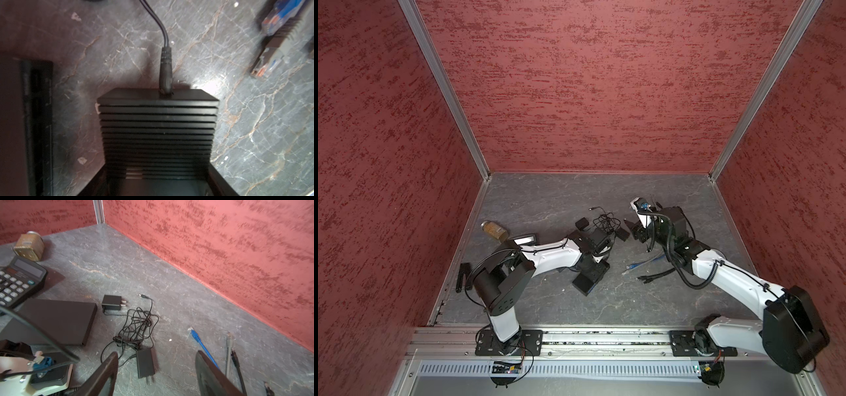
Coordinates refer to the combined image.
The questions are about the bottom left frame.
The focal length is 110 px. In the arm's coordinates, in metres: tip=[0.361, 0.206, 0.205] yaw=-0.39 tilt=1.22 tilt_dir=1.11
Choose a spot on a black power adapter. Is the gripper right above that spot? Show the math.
Black power adapter: pixel (145, 362)
Spot straight below the gripper: (138, 384)
Offset right in the picture ~ 0.010 m
Offset up in the picture ~ 0.033 m
Picture right, in the arm's axes = (cos(yaw), sin(yaw)) = (cos(-0.39), sin(-0.39)) = (0.925, -0.380)
Picture up, in the arm's axes = (-sin(yaw), cos(yaw)) = (0.380, 0.925)
Move = offset right * picture right + offset up * picture up = 0.010 * (0.925, -0.380) + 0.033 * (0.380, 0.925) = (0.022, 0.027) m
Target = tip + move = (0.361, 0.206) + (0.022, 0.027) = (0.383, 0.233) m
Distance to move = sqrt(0.022**2 + 0.027**2) = 0.035 m
Lined up (within 0.02 m)? 0.035 >= 0.02, so no
